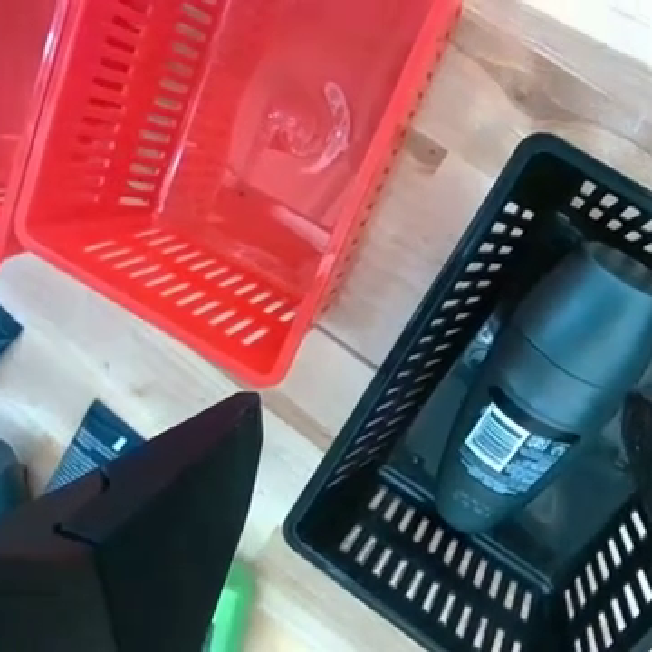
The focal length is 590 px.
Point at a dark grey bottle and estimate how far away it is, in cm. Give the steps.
Pixel: (567, 363)
Opposite edges: (486, 359), (601, 427)
Span in pixels = √((601 - 486)² + (427 - 359)²) = 134 px
Actual span ≈ 4.1 cm
Distance from the camera = focal length × actual span / span in pixels = 590 × 4.1 / 134 = 18.1 cm
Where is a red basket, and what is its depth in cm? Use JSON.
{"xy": [232, 102], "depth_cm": 23.5}
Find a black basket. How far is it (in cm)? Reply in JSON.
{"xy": [459, 589], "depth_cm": 21.2}
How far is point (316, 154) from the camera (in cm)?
22.9
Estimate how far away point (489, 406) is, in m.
0.193
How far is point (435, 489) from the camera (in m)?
0.225
